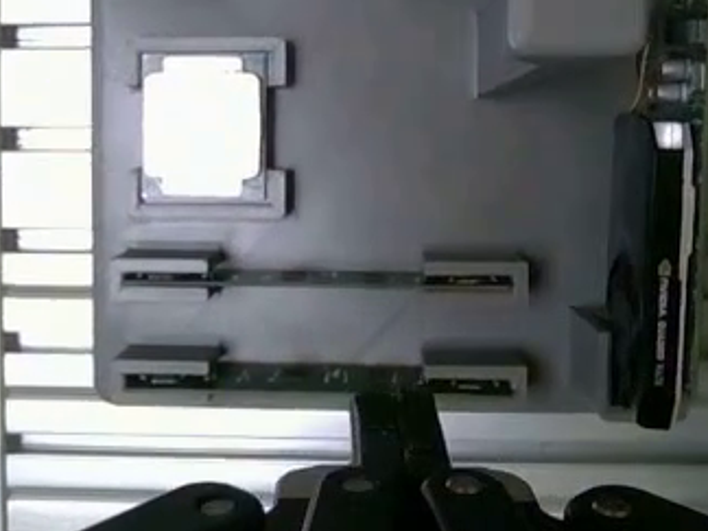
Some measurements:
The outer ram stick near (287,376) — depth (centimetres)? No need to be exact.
From where the picture was taken, the outer ram stick near (287,376) is about 32 cm away.

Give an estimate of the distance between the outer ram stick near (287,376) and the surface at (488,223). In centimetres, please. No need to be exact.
A straight line from the outer ram stick near (287,376) to the surface at (488,223) would be 9 cm long.

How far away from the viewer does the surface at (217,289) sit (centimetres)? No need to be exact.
Looking through the camera, the surface at (217,289) is about 32 cm away.

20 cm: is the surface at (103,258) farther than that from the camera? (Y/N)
Y.

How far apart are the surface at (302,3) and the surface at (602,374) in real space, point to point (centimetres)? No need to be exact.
The segment joining the surface at (302,3) and the surface at (602,374) has a length of 17 cm.

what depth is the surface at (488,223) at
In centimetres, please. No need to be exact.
The distance between the lens and the surface at (488,223) is 32 cm.

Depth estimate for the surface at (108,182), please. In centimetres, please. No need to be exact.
The distance from the camera to the surface at (108,182) is 32 cm.

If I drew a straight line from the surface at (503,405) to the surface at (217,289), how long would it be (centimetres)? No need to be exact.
From the surface at (503,405) to the surface at (217,289) it is 11 cm.

